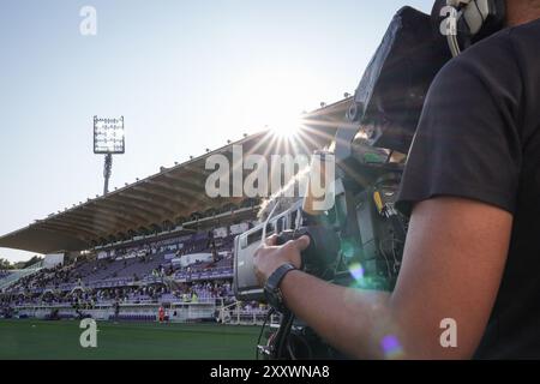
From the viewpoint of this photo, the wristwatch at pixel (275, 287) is 114.4 cm away.
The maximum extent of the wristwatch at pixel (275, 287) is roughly 6.3 cm.
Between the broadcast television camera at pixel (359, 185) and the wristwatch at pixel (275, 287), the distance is 35.4 cm.
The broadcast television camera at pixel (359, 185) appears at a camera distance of 142.7 cm.
